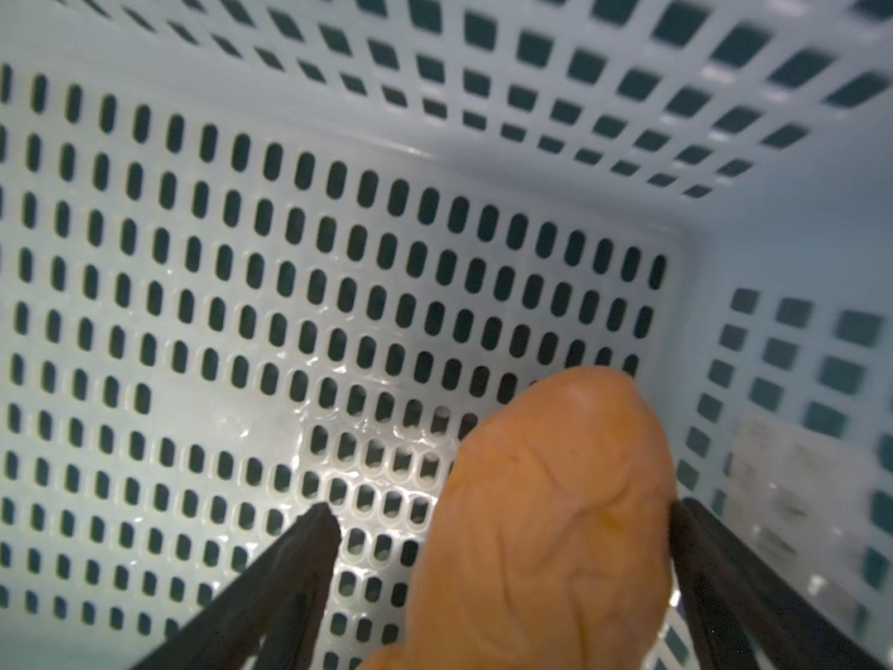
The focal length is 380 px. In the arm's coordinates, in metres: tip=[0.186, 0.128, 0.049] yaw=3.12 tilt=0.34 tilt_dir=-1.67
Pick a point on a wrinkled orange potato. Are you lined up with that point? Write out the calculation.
Wrinkled orange potato: pixel (551, 522)
Going straight down, the gripper lands at: (496, 533)
Offset right in the picture ≈ 0.012 m
Offset up in the picture ≈ 0.009 m
Picture right, in the arm's axes = (cos(yaw), sin(yaw)) = (cos(3.12), sin(3.12)) = (-1.000, 0.022)
Picture up, in the arm's axes = (-sin(yaw), cos(yaw)) = (-0.022, -1.000)
Move = offset right × picture right + offset up × picture up = 0.012 × (-1.000, 0.022) + 0.009 × (-0.022, -1.000) = (-0.012, -0.009) m
New position = tip + move = (0.186, 0.128) + (-0.012, -0.009) = (0.174, 0.119) m
Length of the move = √((-0.012)² + (-0.009)²) = 0.015 m
Lined up (within 0.02 m)? 0.015 < 0.02, so yes
